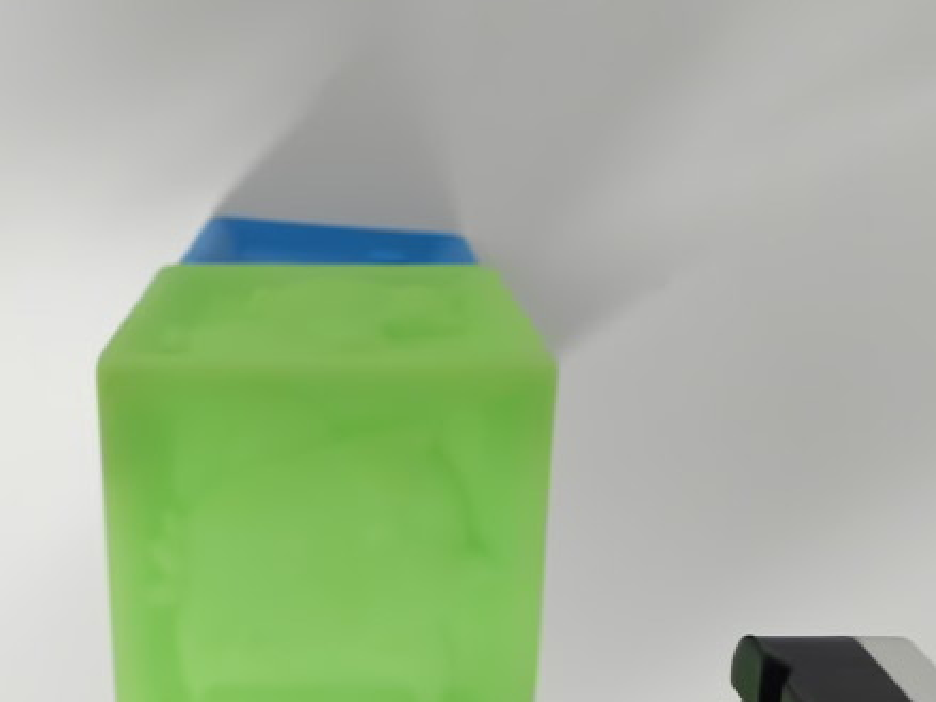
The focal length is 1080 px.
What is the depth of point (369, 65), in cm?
21.5
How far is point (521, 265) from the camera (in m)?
0.226
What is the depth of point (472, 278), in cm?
17.5
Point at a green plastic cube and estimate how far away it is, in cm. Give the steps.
Pixel: (329, 434)
Endpoints: (107, 511), (544, 511)
Size in pixels = 544 − 107 = 437 px
Actual size ≈ 5.3 cm
Distance = focal length × actual size ÷ size in pixels = 1080 × 5.3 ÷ 437 = 13.1 cm
